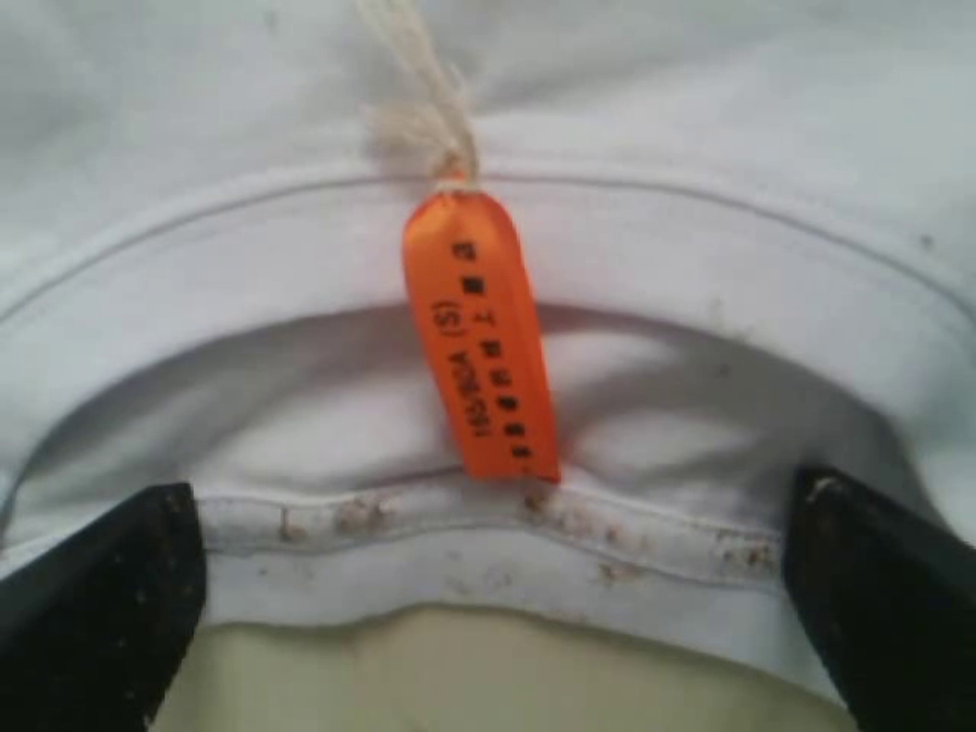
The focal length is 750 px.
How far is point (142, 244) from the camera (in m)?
0.11
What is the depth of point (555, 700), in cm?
13.4
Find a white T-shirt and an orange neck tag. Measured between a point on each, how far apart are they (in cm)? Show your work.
White T-shirt: at (734, 182), depth ≈ 10.1 cm
Orange neck tag: at (468, 290), depth ≈ 9.9 cm
Gap across the image ≈ 3.8 cm
Depth gap = 10.1 − 9.9 = 0.2 cm
Distance = √(gap across the image² + depth gap²) = √(3.8² + 0.2²) = 3.8 cm
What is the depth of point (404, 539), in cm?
12.5
